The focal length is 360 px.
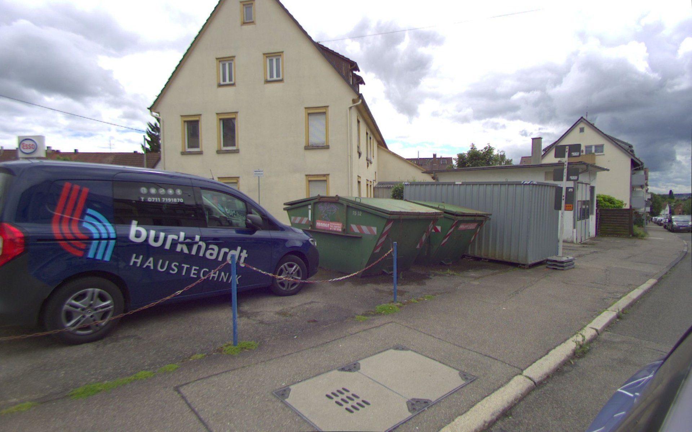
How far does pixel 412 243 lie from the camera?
7.57 metres

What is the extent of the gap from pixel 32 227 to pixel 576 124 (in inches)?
2195

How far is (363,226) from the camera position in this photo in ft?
22.8

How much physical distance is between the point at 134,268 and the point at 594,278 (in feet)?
28.7

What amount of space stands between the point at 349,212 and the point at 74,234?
469cm

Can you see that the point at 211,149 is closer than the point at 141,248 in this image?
No

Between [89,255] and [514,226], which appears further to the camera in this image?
[514,226]

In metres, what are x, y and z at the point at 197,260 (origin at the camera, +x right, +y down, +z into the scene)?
(-1.78, 0.58, 4.42)

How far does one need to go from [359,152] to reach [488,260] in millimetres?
10254

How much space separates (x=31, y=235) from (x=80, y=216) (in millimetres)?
419

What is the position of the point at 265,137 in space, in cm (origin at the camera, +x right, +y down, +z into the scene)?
(-371, -349, 1740)

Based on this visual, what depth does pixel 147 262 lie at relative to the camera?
394cm

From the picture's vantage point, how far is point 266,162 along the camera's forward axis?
686 inches

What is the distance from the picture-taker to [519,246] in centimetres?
920

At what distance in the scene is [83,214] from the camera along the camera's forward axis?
358 centimetres

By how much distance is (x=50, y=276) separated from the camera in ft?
10.9

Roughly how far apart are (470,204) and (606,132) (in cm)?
4623

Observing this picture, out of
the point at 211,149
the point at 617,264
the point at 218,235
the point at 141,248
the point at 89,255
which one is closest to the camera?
the point at 89,255

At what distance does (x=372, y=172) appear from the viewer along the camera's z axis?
24466 millimetres

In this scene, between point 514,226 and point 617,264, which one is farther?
point 617,264

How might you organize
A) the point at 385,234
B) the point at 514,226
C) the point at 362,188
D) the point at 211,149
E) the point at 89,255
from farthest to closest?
the point at 362,188
the point at 211,149
the point at 514,226
the point at 385,234
the point at 89,255

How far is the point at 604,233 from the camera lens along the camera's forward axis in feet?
80.8

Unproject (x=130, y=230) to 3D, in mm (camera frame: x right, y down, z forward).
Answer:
(-2275, 191, 3856)
